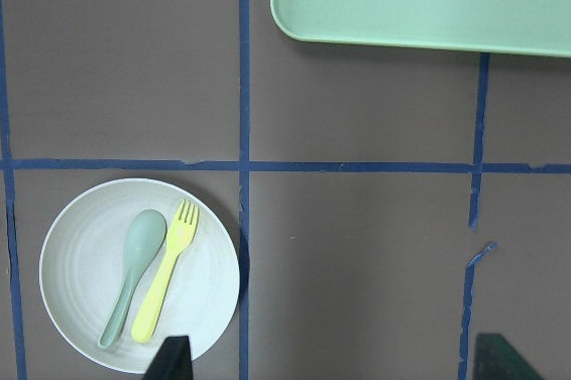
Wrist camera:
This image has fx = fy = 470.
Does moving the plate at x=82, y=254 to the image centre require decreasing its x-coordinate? No.
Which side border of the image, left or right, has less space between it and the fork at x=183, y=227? Left.
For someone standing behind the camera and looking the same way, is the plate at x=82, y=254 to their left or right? Left.
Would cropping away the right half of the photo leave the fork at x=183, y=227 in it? Yes.
